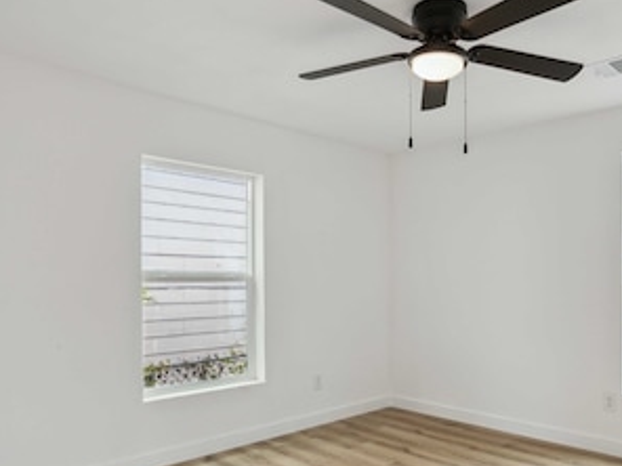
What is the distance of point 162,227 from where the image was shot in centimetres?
394

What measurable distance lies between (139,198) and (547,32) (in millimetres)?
2568

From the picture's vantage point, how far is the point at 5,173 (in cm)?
322

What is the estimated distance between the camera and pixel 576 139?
4.08 m

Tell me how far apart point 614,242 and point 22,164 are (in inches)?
151

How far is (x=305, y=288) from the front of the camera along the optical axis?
182 inches

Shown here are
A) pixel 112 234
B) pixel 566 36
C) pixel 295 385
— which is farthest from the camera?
pixel 295 385

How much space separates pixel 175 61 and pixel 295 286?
1.97m

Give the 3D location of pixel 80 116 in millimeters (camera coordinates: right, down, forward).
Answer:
(-1349, -662, 3520)

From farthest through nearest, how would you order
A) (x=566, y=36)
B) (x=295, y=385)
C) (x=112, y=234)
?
(x=295, y=385), (x=112, y=234), (x=566, y=36)

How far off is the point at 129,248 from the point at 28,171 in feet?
2.31

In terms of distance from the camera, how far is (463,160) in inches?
190

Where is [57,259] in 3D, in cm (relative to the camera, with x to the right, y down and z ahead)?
(-146, 18, 335)

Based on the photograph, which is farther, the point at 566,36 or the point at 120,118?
the point at 120,118

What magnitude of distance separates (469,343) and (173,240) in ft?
8.50

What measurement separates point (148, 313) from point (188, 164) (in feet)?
3.54

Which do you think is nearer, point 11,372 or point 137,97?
point 11,372

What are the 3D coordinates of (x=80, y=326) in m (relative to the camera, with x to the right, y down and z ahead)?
(-1.37, 0.59, 3.40)

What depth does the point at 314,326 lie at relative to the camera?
4.67m

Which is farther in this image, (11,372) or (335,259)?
(335,259)

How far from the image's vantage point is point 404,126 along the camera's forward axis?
4.51 m

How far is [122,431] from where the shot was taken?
138 inches

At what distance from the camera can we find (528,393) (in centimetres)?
419
